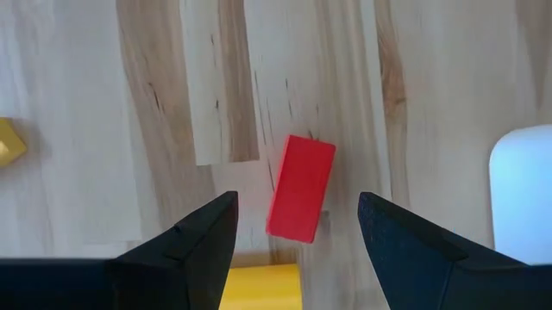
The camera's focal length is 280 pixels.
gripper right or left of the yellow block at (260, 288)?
Right.
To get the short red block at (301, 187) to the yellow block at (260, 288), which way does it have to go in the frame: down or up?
Down.
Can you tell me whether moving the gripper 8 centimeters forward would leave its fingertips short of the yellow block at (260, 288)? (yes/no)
No.
